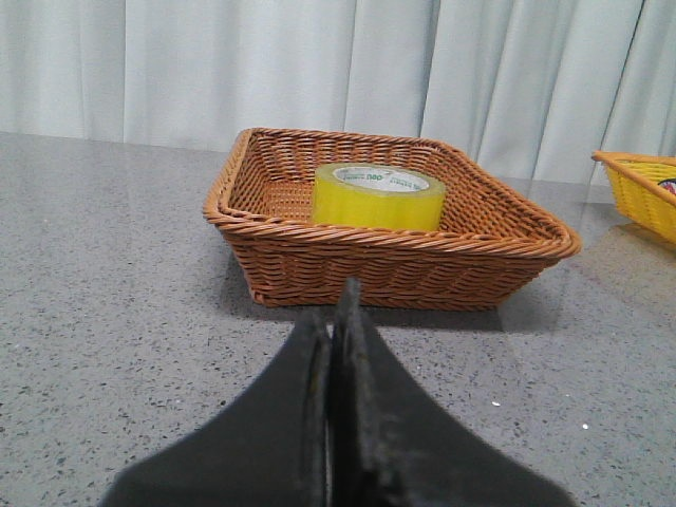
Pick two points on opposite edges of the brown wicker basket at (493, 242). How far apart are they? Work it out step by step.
Actual size ≈ 23.7 cm
Opposite edges: (205, 215), (564, 224)
Size in pixels = √((564 − 205)² + (224 − 215)²) = 359 px
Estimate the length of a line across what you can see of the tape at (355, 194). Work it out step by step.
Actual size ≈ 10.3 cm
Opposite edges: (314, 192), (442, 200)
Size in pixels = √((442 − 314)² + (200 − 192)²) = 128 px
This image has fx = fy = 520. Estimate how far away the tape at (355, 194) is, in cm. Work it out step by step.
Depth = focal length × actual size / size in pixels = 520 × 10.3 / 128 = 41.8 cm
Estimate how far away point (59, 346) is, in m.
0.28
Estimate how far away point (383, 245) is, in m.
0.30
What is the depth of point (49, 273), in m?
0.35
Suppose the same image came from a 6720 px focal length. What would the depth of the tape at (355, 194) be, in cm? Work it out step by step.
Depth = focal length × actual size / size in pixels = 6720 × 10.3 / 128 = 540.8 cm
